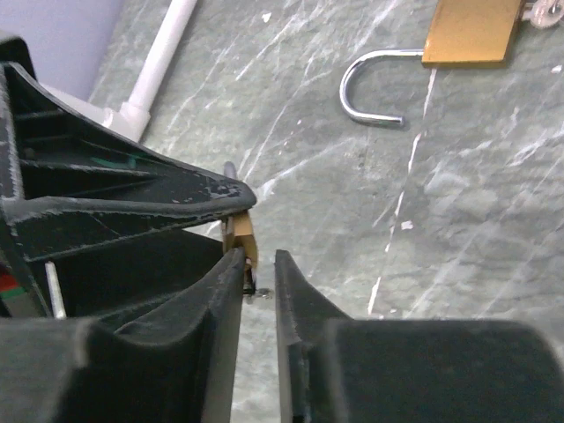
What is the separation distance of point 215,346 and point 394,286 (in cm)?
18.3

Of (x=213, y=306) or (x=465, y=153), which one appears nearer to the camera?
(x=213, y=306)

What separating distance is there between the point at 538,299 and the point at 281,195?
0.182 m

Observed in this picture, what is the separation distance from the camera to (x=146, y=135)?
44.4cm

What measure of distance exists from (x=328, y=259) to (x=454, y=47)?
0.525 feet

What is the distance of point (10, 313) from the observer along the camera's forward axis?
4.86 inches

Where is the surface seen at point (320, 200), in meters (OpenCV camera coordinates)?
(0.028, -0.008, 0.287)

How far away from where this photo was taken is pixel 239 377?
0.940ft

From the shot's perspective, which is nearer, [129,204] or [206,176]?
[129,204]

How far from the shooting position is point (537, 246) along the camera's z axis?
0.668ft

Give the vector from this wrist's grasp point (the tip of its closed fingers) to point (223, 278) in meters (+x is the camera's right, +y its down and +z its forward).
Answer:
(-0.007, 0.001, -0.040)

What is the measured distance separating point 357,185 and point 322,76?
0.106 m

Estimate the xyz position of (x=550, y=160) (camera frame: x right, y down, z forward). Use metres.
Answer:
(0.146, -0.028, 0.210)

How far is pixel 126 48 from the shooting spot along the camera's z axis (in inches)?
21.01

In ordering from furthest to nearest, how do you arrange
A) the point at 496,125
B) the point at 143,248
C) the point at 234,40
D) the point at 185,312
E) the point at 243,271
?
the point at 234,40, the point at 496,125, the point at 143,248, the point at 243,271, the point at 185,312

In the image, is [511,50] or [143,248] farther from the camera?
[511,50]

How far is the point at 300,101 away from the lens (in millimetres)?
323

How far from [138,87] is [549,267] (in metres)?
0.417

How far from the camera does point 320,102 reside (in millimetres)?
311

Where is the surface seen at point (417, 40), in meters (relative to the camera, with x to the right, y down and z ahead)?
(0.097, -0.123, 0.276)

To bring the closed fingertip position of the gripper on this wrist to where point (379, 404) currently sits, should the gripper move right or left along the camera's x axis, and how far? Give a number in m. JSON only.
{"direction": "right", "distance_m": 0.017}

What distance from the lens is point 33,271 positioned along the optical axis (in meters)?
0.118

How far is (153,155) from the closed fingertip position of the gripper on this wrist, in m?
0.058

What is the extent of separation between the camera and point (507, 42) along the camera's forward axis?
224 mm

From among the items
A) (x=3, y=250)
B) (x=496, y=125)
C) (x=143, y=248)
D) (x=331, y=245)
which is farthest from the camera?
(x=331, y=245)

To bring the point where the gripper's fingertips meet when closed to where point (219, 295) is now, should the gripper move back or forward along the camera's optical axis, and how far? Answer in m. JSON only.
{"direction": "back", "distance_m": 0.053}

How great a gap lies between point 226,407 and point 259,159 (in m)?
0.253
